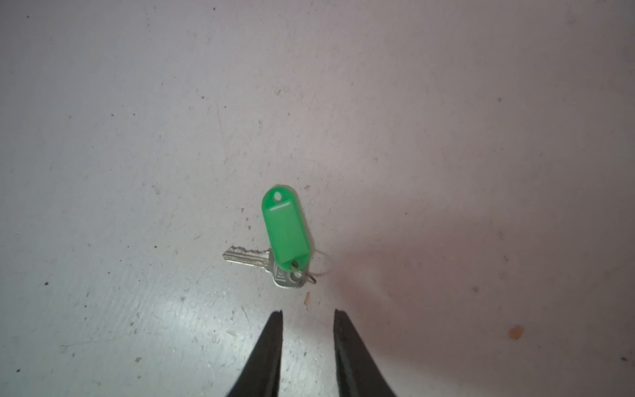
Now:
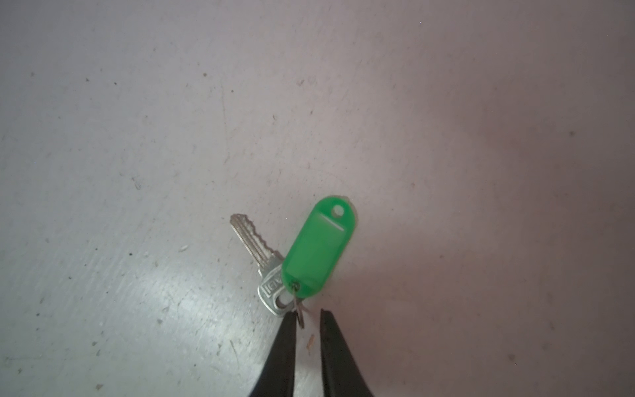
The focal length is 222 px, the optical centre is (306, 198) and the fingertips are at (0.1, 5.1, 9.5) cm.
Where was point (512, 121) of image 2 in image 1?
[449, 97]
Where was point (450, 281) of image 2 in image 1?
[416, 232]
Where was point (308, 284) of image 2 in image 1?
[302, 257]
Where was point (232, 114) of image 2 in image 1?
[226, 124]
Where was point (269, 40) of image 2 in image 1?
[250, 63]
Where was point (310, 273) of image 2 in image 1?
[298, 250]
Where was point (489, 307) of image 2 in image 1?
[452, 249]
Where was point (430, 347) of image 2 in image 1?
[407, 289]
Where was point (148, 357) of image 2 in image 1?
[175, 330]
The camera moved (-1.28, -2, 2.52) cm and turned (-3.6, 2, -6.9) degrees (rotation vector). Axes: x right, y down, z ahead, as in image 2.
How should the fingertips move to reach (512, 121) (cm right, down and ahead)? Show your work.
In image 1: (449, 97)
Lens distortion: small
Corrected for the turn = (449, 97) rotated by (3.6, -2, 6.9) degrees = (454, 100)
Disparity in x = 454 - 512 = -58 px
Pixels from centre = 454 - 306 = 148 px
Depth = (focal length * move right - pixels from centre * move ahead) / disparity = (222 * (-1.28) - 148 * 2.52) / (-58) = (-284.16 - 372.96) / (-58) = -657.12 / (-58) = 11.3 cm
Right of the camera: about 10.5 cm
Down from the camera: about -3.6 cm
Offset = (right, down, depth) - fingertips = (10.5, -3.6, 11.3) - (0.1, 5.1, 9.5) = (10.4, -8.7, 1.8) cm
If I closed now, would that point be between the fingertips? no
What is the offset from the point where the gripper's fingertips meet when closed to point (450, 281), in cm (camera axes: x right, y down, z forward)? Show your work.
In image 1: (416, 232)
Lens distortion: small
Corrected for the turn = (416, 232) rotated by (3.6, -2, 6.9) degrees = (402, 230)
Disparity in y = 230 - 281 = -51 px
Pixels from centre = 230 - 198 = 32 px
Depth = (focal length * move down - pixels from centre * move ahead) / disparity = (222 * (-2) - 32 * 2.52) / (-51) = (-444 - 80.64) / (-51) = -524.64 / (-51) = 10.3 cm
Right of the camera: about 6.7 cm
Down from the camera: about 3.6 cm
Offset = (right, down, depth) - fingertips = (6.7, 3.6, 10.3) - (0.1, 5.1, 9.5) = (6.6, -1.5, 0.8) cm
If I closed now, would that point be between the fingertips? no
